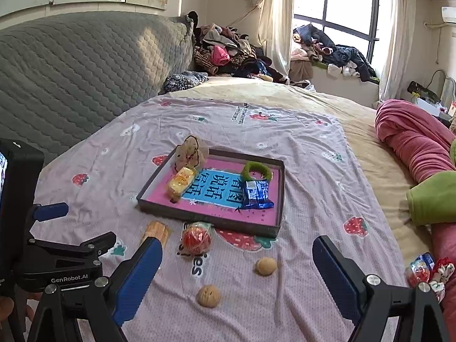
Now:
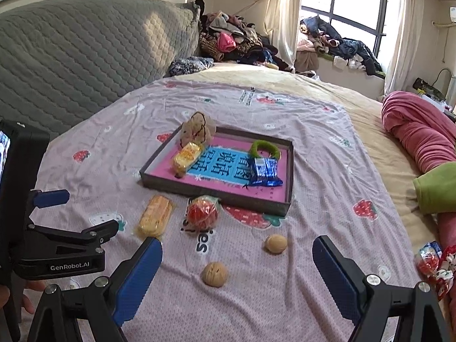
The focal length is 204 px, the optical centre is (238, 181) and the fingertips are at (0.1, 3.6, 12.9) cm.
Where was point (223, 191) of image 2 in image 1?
[216, 216]
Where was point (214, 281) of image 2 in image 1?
[208, 302]
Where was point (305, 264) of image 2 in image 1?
[294, 284]
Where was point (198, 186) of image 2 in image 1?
[192, 211]
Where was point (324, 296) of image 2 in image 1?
[312, 314]
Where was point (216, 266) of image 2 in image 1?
[210, 289]
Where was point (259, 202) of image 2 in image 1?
[251, 225]
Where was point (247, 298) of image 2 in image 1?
[238, 317]
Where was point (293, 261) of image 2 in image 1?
[282, 282]
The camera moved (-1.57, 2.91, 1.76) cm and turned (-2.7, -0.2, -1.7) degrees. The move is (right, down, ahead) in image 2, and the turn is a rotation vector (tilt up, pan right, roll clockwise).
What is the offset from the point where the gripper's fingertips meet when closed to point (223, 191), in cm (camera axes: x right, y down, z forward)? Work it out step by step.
Same point in image 1: (216, 216)
Lens distortion: small
Corrected for the turn = (216, 216) rotated by (2.7, 0.2, 1.7) degrees = (216, 206)
Disparity in y = 206 − 191 = 15 px
Pixels from centre = 206 − 181 = 25 px
Depth = (focal length × move down − pixels from centre × move ahead) ÷ disparity = (204 × 2.91 − 25 × 1.76) ÷ 15 = (593.64 − 44) ÷ 15 = 549.64 ÷ 15 = 36.6 cm
Right of the camera = (x − centre x) × depth ÷ focal length = (223 − 238) × 36.6 ÷ 204 = -2.7 cm
Down from the camera = (y − centre y) × depth ÷ focal length = (191 − 181) × 36.6 ÷ 204 = 1.8 cm
From the fingertips = (right, down, depth) − fingertips = (-2.7, 1.8, 36.6) − (0.1, 3.6, 12.9) = (-2.8, -1.8, 23.7) cm
Between the fingers? no
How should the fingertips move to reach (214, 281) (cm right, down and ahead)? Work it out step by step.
Same point in image 1: (208, 302)
Lens distortion: too large to triangulate
Depth by eye ≈ 23.8 cm
Right of the camera ≈ -3.1 cm
Down from the camera ≈ 12.7 cm
From the fingertips = (right, down, depth) − fingertips = (-3.1, 12.7, 23.8) − (0.1, 3.6, 12.9) = (-3.2, 9.1, 10.9) cm
Between the fingers? no
